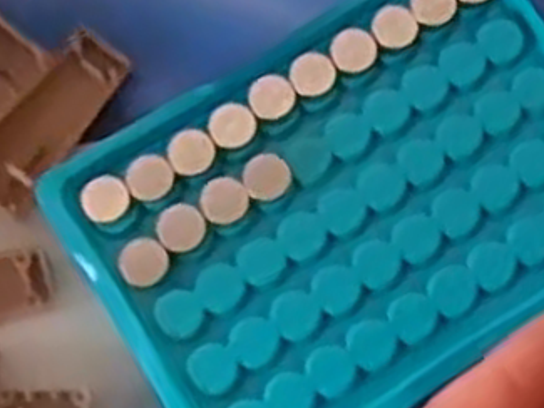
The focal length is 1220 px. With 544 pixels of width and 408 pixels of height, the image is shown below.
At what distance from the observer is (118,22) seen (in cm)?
33.4

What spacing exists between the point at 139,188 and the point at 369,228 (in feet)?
0.185

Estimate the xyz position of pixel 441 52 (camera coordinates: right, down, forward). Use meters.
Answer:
(0.043, -0.039, 0.308)

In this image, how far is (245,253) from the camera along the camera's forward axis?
0.990 ft

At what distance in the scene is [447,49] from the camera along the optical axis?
0.308 meters

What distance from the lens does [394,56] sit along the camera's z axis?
31.0cm

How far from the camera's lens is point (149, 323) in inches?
11.74

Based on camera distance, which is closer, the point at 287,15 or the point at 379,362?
the point at 379,362

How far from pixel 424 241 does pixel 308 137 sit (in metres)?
0.040

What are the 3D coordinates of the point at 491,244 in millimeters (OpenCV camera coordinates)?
(53, 10, 295)

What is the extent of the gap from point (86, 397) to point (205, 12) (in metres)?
0.107

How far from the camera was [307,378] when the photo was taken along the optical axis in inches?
11.51

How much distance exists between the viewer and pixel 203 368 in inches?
11.59

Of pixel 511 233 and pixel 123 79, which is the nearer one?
pixel 511 233

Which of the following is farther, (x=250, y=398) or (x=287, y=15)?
(x=287, y=15)

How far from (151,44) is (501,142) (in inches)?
3.87

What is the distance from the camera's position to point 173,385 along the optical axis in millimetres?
294

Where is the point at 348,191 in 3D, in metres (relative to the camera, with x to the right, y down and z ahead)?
(0.019, -0.003, 0.303)

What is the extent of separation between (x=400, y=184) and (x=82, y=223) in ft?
0.255

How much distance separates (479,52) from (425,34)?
14 mm

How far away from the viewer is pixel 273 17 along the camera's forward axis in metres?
0.334
